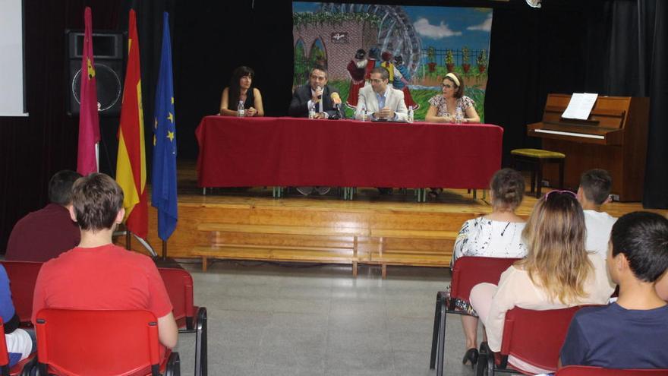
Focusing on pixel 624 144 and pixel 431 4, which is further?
pixel 431 4

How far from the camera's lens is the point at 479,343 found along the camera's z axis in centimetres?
446

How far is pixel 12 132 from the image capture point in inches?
243

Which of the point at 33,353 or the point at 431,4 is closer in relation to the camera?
the point at 33,353

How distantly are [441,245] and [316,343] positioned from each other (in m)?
2.11

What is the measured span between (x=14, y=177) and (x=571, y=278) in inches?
188

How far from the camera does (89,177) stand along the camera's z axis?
258 centimetres

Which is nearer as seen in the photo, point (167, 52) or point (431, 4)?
point (167, 52)

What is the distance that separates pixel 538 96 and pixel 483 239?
7180mm

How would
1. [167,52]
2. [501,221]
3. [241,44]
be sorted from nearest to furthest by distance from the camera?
[501,221]
[167,52]
[241,44]

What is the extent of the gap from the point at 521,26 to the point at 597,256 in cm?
776

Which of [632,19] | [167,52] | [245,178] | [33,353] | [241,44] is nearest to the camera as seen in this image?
[33,353]

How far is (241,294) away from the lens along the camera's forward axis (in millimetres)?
5418

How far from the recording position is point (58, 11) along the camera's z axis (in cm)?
621

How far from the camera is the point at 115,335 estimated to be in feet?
7.84

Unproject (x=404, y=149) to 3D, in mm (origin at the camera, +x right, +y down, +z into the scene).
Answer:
(585, -323, 6684)

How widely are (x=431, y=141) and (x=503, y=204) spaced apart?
291cm

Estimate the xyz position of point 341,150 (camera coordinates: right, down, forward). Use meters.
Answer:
(0.07, -0.32, 6.67)

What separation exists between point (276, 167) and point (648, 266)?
15.5 feet

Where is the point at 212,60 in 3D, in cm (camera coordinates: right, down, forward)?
(-157, -164, 1031)

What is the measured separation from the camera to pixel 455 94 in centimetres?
711

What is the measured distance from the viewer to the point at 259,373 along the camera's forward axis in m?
3.94

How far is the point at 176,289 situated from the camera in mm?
3166
